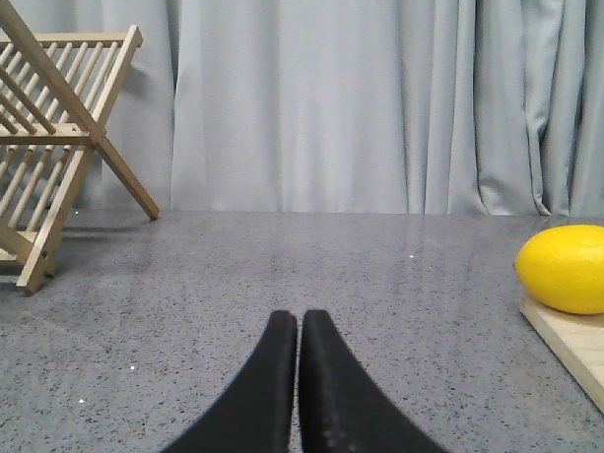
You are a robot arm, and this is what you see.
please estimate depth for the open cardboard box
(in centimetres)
Can't see any open cardboard box
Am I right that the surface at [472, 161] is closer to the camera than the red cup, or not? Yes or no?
Red cup not found
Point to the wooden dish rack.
[43, 138]
